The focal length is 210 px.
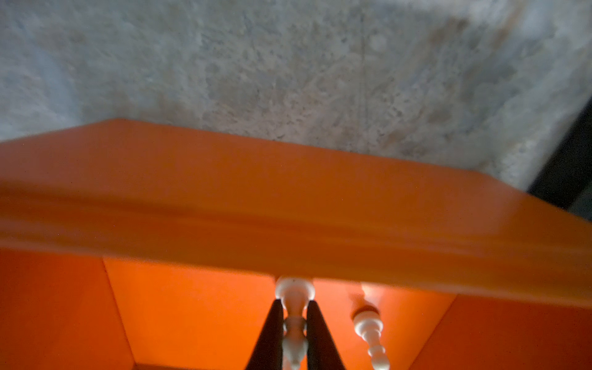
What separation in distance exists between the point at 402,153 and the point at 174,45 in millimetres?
90

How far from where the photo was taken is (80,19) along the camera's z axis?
0.066 m

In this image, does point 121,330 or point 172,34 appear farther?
point 121,330

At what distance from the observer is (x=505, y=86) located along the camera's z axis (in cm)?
7.4

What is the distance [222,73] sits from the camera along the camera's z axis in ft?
0.238

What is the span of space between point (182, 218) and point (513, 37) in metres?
0.109

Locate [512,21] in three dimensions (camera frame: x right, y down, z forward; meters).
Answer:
(0.070, -0.051, 0.067)

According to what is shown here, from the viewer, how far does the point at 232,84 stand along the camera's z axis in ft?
0.242

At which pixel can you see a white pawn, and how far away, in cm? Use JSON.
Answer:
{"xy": [294, 291], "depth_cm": 10.0}

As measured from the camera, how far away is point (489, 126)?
8.0 centimetres

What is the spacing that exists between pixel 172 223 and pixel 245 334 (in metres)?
0.121

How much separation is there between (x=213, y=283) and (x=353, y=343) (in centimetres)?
9.3

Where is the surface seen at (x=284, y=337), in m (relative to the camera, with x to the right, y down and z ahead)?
(-0.003, 0.055, 0.084)

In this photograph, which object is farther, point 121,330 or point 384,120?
point 121,330

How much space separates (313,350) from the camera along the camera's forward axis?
0.216 ft

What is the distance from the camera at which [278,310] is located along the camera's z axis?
8.6 centimetres

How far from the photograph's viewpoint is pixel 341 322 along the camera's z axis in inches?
4.77

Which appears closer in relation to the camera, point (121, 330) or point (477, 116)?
point (477, 116)
